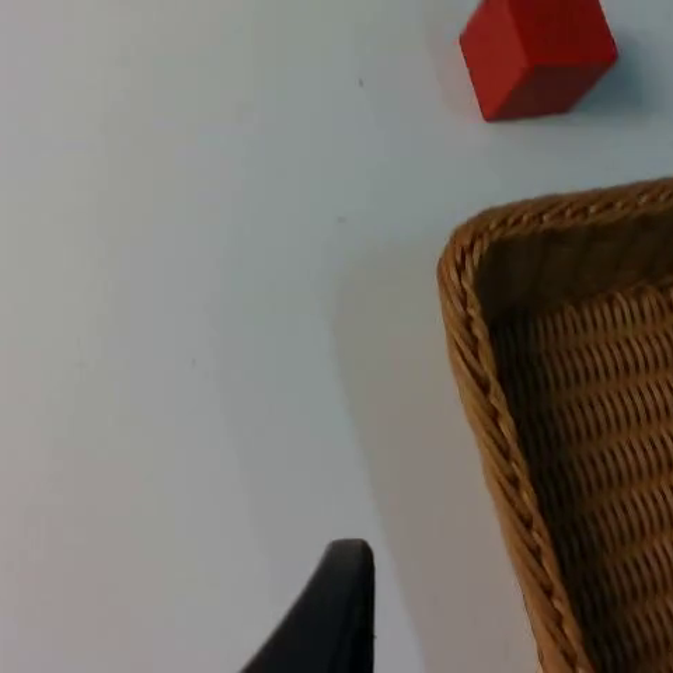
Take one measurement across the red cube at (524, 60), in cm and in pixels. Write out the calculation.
Actual size ≈ 7.3 cm
Endpoints: (464, 60), (616, 60)
Size in the image = 616 − 464 = 152 px
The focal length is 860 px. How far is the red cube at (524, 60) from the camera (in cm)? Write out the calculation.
Distance from the camera = focal length × actual size ÷ size in the image = 860 × 7.3 ÷ 152 = 41.3 cm
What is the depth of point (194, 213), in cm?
36.9
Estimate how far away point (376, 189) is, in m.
0.399
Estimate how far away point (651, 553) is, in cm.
37.6
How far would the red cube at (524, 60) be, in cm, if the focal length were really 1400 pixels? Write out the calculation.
Distance from the camera = focal length × actual size ÷ size in the image = 1400 × 7.3 ÷ 152 = 67.2 cm
